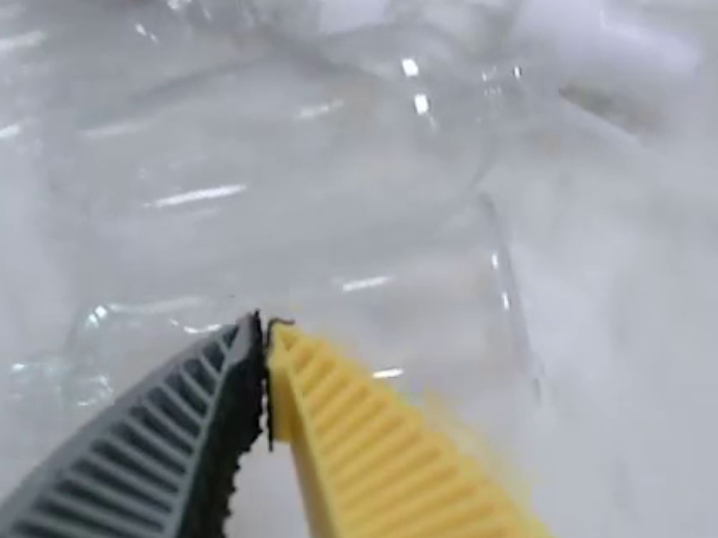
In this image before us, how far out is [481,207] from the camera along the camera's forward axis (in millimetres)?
177

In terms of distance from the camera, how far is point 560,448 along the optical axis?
161 millimetres

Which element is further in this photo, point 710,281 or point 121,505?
point 710,281

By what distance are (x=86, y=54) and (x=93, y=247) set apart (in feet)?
0.196

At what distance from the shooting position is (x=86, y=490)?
3.47 inches

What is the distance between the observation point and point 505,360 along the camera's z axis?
16.8 centimetres

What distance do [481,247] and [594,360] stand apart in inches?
1.33

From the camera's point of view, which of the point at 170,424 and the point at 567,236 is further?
the point at 567,236

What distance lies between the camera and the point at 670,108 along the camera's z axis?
0.171 m

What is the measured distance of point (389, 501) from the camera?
0.094 m

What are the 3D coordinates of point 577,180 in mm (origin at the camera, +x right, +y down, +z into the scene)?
(49, -20, 173)

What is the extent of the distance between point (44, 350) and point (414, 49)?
0.124 metres

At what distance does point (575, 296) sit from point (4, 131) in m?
0.167

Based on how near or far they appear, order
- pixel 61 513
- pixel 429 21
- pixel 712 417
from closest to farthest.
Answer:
pixel 61 513 < pixel 712 417 < pixel 429 21

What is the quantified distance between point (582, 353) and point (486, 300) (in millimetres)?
23

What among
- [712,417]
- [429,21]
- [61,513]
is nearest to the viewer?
[61,513]

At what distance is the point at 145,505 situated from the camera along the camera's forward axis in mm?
88

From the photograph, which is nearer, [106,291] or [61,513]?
[61,513]

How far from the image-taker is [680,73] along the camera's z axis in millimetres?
166

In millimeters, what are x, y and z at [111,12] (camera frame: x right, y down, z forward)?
(-73, -76, 217)

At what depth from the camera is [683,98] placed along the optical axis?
17.1cm

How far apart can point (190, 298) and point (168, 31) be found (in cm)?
7.9

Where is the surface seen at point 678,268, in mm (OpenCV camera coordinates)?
(67, 0, 163)
